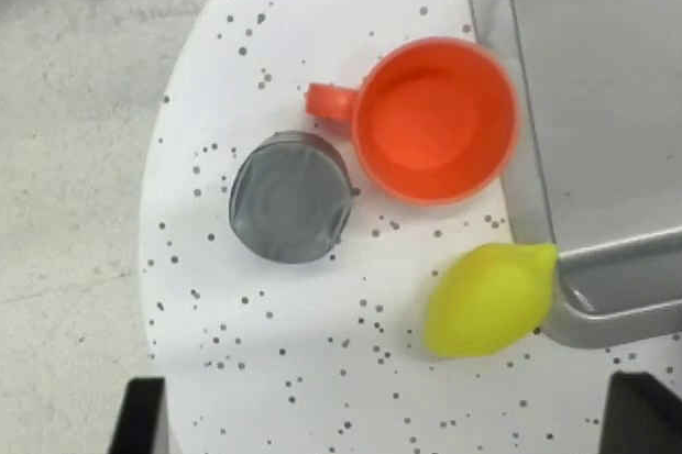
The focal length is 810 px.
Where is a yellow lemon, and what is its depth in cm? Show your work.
Pixel: (490, 299)
Opposite edges: (429, 299), (550, 302)
Size in the image = sqrt((550 - 429)^2 + (302 - 299)^2) = 121 px
Actual size: about 4.6 cm
Depth = focal length * actual size / size in the image = 810 * 4.6 / 121 = 30.8 cm
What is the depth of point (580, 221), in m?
0.384
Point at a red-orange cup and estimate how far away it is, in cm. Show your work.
Pixel: (431, 107)
Opposite edges: (390, 54), (453, 201)
Size in the image = sqrt((453 - 390)^2 + (201 - 54)^2) = 160 px
Actual size: about 5.7 cm
Depth = focal length * actual size / size in the image = 810 * 5.7 / 160 = 28.9 cm
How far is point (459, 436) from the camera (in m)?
0.355
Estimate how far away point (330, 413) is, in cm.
36.0
